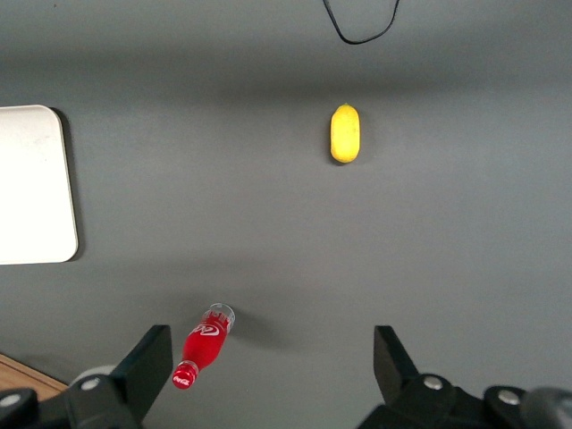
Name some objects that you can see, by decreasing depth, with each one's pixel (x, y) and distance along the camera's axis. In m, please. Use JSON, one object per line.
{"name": "yellow oblong object", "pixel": [345, 134], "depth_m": 0.509}
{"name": "red soda bottle", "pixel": [201, 348], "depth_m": 0.478}

